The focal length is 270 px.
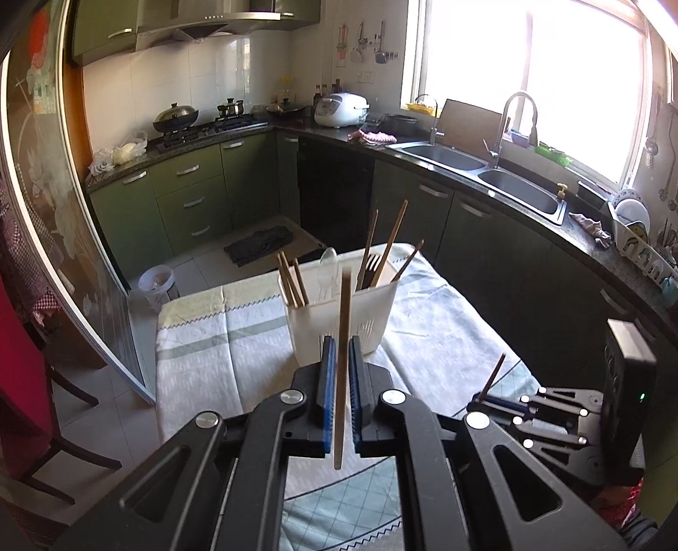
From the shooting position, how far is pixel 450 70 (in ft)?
3.804

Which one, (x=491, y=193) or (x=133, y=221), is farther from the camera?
(x=133, y=221)

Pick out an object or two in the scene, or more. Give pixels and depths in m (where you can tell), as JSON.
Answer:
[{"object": "light wooden chopstick", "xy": [342, 334]}, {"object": "sink", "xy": [513, 189], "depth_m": 1.008}, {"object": "glass sliding door", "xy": [44, 238]}]

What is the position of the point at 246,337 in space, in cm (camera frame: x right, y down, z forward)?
(-15.9, 10.6, 43.5)

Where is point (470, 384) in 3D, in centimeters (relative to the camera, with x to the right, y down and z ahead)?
(21.3, 17.6, 37.4)

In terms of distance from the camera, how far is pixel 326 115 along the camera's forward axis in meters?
1.386

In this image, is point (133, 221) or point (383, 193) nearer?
point (383, 193)

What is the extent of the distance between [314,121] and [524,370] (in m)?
1.751

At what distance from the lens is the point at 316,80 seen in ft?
5.552

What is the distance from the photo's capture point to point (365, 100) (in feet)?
4.738

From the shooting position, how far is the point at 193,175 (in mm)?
1388

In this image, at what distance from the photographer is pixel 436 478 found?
4.6 cm

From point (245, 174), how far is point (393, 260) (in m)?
1.423

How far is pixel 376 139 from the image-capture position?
1.128 meters

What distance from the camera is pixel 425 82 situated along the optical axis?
1.326 metres

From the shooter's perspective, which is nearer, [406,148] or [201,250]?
[406,148]

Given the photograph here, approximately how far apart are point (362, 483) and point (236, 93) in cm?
236.3

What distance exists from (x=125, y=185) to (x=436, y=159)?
1.706 metres
